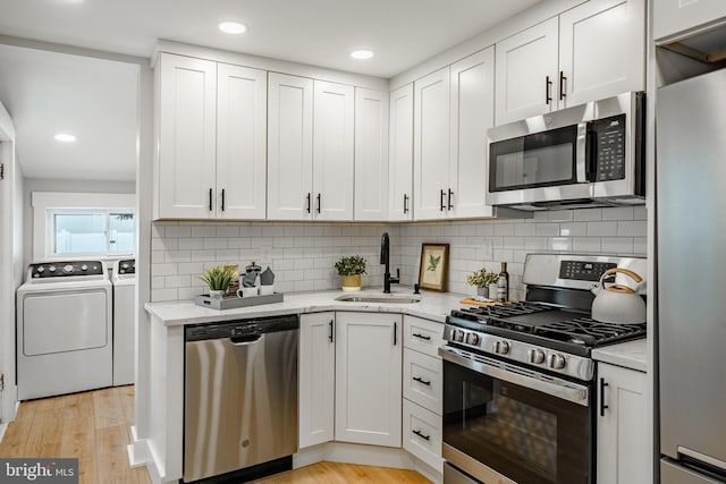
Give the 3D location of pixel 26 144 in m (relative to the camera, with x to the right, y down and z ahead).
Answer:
(-2.78, -0.81, 4.11)

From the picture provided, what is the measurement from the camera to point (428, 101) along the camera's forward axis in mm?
3049

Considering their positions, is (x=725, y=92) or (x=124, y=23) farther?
(x=124, y=23)

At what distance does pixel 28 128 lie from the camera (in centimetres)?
387

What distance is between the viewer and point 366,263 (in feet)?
12.2

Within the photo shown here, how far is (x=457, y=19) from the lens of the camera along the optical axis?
2496 mm

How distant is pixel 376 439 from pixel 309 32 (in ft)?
7.39

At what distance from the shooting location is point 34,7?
7.43 ft

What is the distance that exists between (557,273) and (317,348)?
52.9 inches

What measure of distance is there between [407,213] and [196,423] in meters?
1.73

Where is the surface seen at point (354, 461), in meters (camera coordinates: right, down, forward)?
(-0.05, 1.28, 2.89)

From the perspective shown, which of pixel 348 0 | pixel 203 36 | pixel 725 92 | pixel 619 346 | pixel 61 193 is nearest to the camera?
pixel 725 92

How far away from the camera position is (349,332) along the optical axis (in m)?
2.80

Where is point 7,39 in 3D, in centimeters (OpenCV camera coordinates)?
(-183, -105, 256)

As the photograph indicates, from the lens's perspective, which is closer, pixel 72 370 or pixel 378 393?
pixel 378 393

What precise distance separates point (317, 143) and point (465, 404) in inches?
71.0

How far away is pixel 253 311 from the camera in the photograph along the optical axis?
261cm

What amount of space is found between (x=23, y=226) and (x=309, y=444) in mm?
3653

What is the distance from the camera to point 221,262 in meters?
3.17

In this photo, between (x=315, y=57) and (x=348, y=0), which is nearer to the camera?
(x=348, y=0)

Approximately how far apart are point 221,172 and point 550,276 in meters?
1.89

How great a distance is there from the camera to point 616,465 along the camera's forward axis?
1.68 metres

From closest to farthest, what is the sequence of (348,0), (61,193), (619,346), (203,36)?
1. (619,346)
2. (348,0)
3. (203,36)
4. (61,193)
